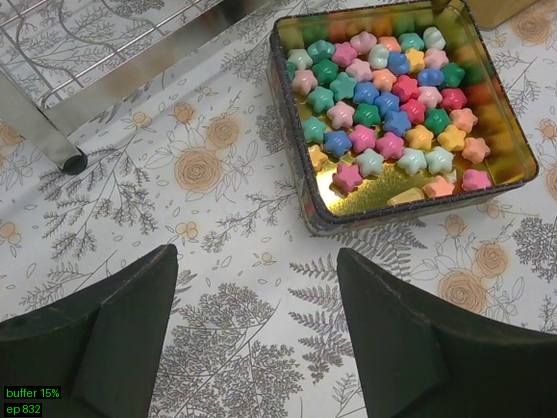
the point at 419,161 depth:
31.4 cm
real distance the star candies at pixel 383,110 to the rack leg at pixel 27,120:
27.1 cm
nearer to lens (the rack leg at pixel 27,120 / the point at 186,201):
The rack leg at pixel 27,120
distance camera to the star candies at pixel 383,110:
32.9 cm
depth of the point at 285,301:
29.2 cm
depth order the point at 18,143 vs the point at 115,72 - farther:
The point at 18,143
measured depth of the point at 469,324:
7.7 cm
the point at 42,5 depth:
34.4 cm
